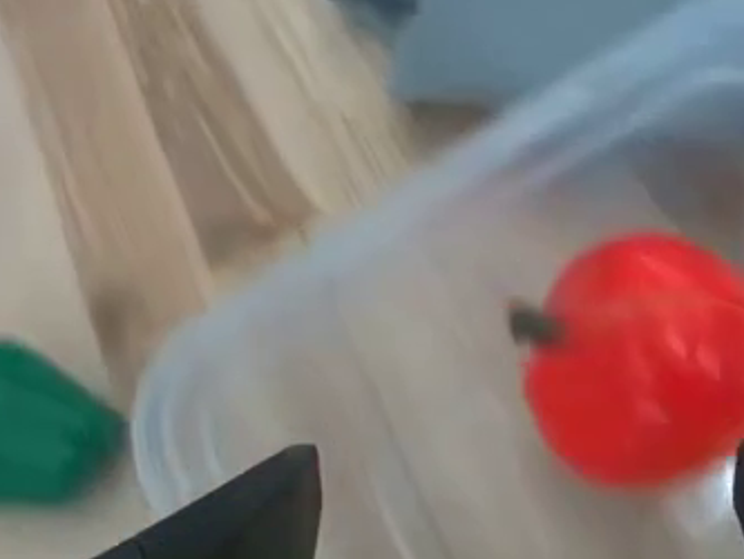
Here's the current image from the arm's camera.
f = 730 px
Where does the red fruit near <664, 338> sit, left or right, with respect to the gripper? Right
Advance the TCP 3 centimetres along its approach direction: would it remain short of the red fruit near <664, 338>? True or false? True
